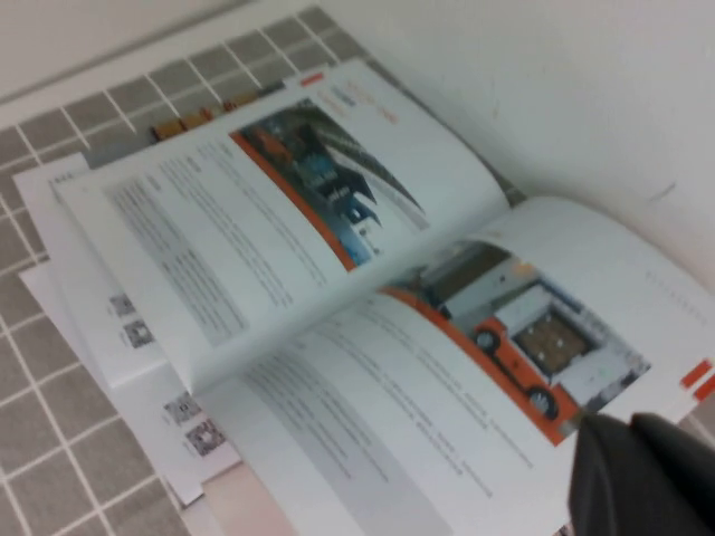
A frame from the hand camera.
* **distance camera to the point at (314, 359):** 0.43 m.
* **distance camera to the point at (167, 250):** 0.48 m.
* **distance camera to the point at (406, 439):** 0.38 m.
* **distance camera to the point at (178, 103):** 0.59 m.
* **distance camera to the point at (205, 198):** 0.51 m.
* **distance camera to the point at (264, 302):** 0.47 m.
